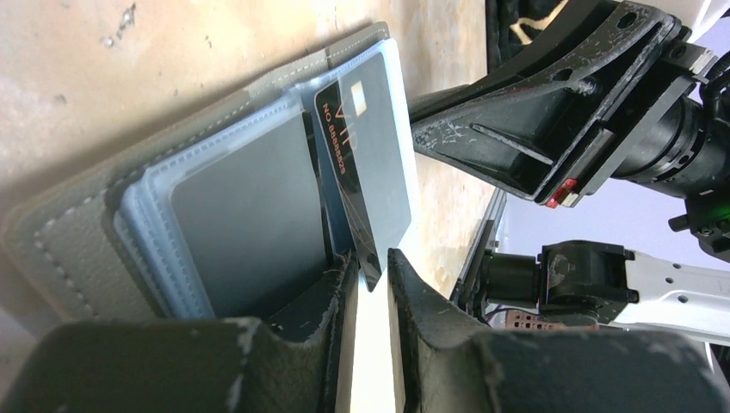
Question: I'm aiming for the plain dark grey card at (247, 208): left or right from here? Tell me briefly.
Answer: Relative to my fingers, the plain dark grey card at (247, 208) is on my left.

